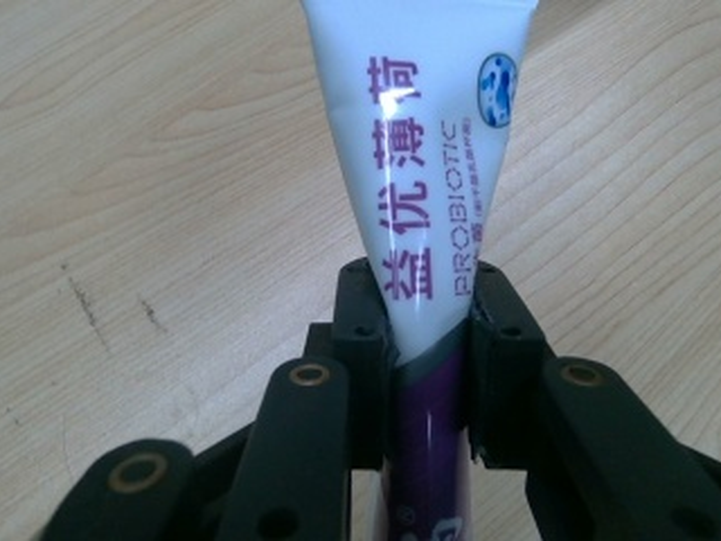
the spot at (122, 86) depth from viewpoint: 21.7 cm
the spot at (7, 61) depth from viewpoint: 22.2 cm
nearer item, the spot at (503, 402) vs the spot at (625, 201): the spot at (503, 402)
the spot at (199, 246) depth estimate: 20.0 cm
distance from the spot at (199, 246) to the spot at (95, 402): 7.1 cm
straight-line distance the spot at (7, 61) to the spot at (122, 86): 5.6 cm
